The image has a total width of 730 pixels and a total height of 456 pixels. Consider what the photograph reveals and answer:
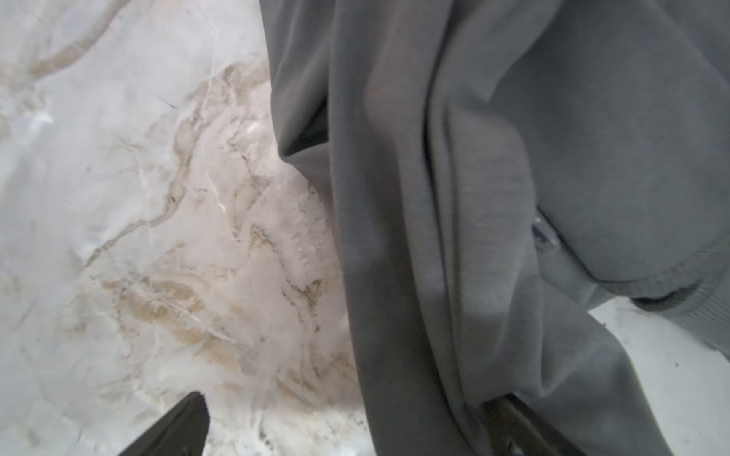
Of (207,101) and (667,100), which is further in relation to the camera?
(207,101)

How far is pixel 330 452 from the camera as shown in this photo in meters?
0.115

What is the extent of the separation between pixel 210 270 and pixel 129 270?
0.039 m

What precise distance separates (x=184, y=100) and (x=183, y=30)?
4.3cm

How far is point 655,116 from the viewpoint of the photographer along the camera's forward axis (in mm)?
91

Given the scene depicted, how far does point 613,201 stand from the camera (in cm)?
10.0

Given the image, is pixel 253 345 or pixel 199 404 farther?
pixel 253 345

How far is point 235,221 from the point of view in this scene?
0.137 m

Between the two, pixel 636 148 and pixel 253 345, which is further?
pixel 253 345

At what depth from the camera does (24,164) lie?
0.136m

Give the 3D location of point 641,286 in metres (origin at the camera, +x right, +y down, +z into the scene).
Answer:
(0.100, 0.020, 0.110)

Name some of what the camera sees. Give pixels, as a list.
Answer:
- jacket [515,199]

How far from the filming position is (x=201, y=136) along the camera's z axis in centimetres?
14.7

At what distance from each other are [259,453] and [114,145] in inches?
6.31

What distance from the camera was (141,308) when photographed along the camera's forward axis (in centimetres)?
12.3

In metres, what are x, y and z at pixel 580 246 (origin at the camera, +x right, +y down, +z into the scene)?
(0.081, 0.007, 0.113)

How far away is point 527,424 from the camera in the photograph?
0.243 ft

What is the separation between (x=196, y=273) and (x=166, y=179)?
0.162ft
